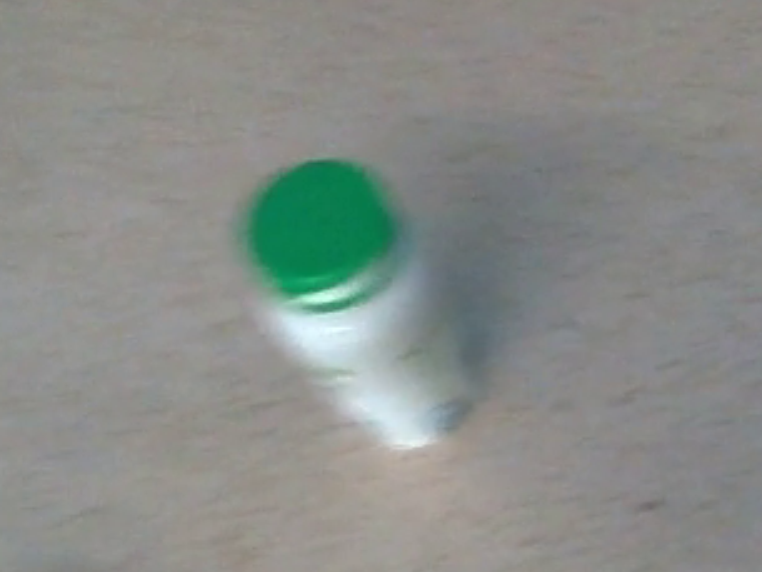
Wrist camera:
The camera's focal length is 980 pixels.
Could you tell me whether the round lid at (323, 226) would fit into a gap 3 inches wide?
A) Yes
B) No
A
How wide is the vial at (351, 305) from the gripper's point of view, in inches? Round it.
2 inches
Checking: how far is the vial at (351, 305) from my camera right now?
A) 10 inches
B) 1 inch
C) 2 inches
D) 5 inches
A
